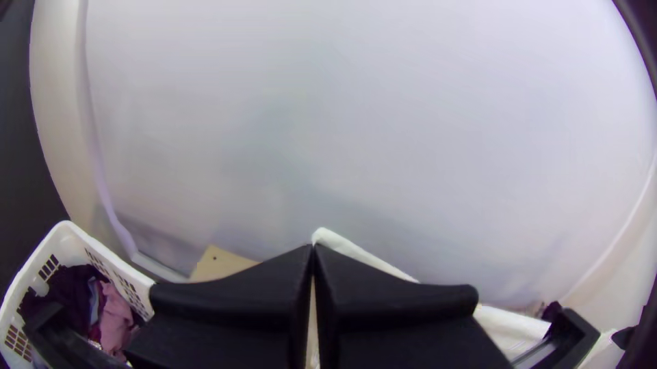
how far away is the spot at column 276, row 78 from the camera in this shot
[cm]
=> 30.7 cm
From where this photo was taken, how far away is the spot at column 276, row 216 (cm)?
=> 46.6 cm
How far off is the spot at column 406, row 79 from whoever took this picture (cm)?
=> 28.2 cm
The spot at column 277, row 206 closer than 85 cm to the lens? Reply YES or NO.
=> YES
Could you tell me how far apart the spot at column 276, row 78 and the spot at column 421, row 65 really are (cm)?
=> 20.5 cm
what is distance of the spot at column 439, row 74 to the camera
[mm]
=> 266 mm
